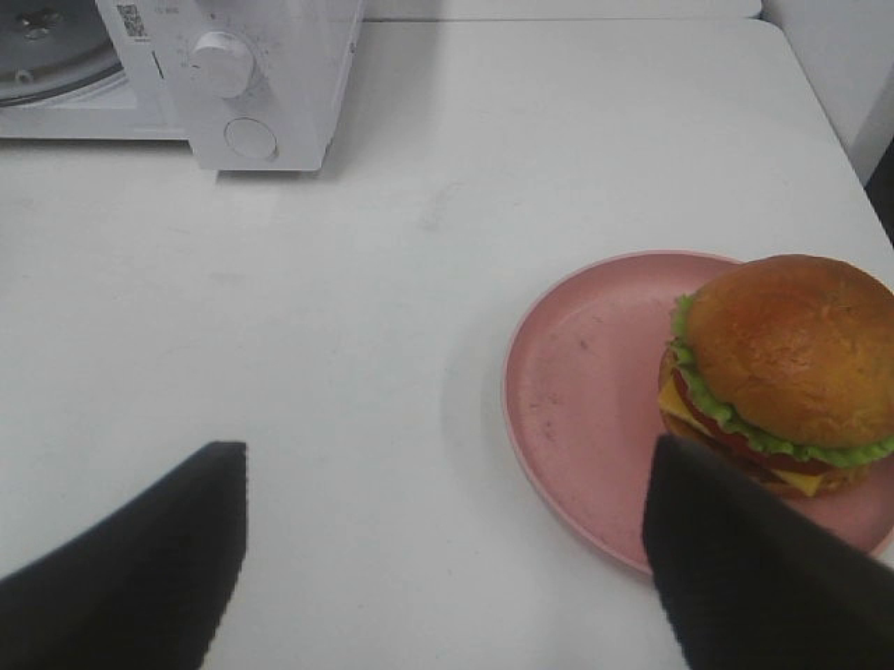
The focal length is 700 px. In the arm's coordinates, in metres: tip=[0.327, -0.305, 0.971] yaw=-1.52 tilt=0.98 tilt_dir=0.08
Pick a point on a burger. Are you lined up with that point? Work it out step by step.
Burger: pixel (777, 370)
Where the gripper would land if it went straight down: below the picture
Error right in the picture ≈ 0.144 m
Error up in the picture ≈ 0.111 m
Picture right, in the arm's axes = (cos(yaw), sin(yaw)) = (cos(-1.52), sin(-1.52)) = (0.051, -0.999)
Picture up, in the arm's axes = (-sin(yaw), cos(yaw)) = (0.999, 0.051)
Move = error right × picture right + error up × picture up = 0.144 × (0.051, -0.999) + 0.111 × (0.999, 0.051) = (0.118, -0.138) m
Target = tip + move = (0.327, -0.305) + (0.118, -0.138) = (0.445, -0.443) m
Distance to move = √(0.118² + (-0.138)²) = 0.182 m
Lined up (within 0.02 m)? 0.182 ≥ 0.02, so no
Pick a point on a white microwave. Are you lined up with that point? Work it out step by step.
White microwave: pixel (240, 77)
Where the gripper would land if it went straight down: below the picture
Error right in the picture ≈ -0.128 m
Error up in the picture ≈ 0.331 m
Picture right, in the arm's axes = (cos(yaw), sin(yaw)) = (cos(-1.52), sin(-1.52)) = (0.051, -0.999)
Picture up, in the arm's axes = (-sin(yaw), cos(yaw)) = (0.999, 0.051)
Move = error right × picture right + error up × picture up = -0.128 × (0.051, -0.999) + 0.331 × (0.999, 0.051) = (0.324, 0.145) m
Target = tip + move = (0.327, -0.305) + (0.324, 0.145) = (0.651, -0.160) m
Distance to move = √(0.324² + 0.145²) = 0.355 m
Lined up (within 0.02 m)? 0.355 ≥ 0.02, so no
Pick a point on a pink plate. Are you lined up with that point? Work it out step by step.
Pink plate: pixel (588, 345)
Where the gripper would land if it went straight down: below the picture
Error right in the picture ≈ 0.084 m
Error up in the picture ≈ 0.179 m
Picture right, in the arm's axes = (cos(yaw), sin(yaw)) = (cos(-1.52), sin(-1.52)) = (0.051, -0.999)
Picture up, in the arm's axes = (-sin(yaw), cos(yaw)) = (0.999, 0.051)
Move = error right × picture right + error up × picture up = 0.084 × (0.051, -0.999) + 0.179 × (0.999, 0.051) = (0.183, -0.075) m
Target = tip + move = (0.327, -0.305) + (0.183, -0.075) = (0.510, -0.380) m
Distance to move = √(0.183² + (-0.075)²) = 0.198 m
Lined up (within 0.02 m)? 0.198 ≥ 0.02, so no
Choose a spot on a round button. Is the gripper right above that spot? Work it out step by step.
Round button: pixel (249, 138)
Where the gripper would land if it went straight down: below the picture
Error right in the picture ≈ -0.140 m
Error up in the picture ≈ 0.344 m
Picture right, in the arm's axes = (cos(yaw), sin(yaw)) = (cos(-1.52), sin(-1.52)) = (0.051, -0.999)
Picture up, in the arm's axes = (-sin(yaw), cos(yaw)) = (0.999, 0.051)
Move = error right × picture right + error up × picture up = -0.140 × (0.051, -0.999) + 0.344 × (0.999, 0.051) = (0.337, 0.157) m
Target = tip + move = (0.327, -0.305) + (0.337, 0.157) = (0.664, -0.148) m
Distance to move = √(0.337² + 0.157²) = 0.372 m
Lined up (within 0.02 m)? 0.372 ≥ 0.02, so no
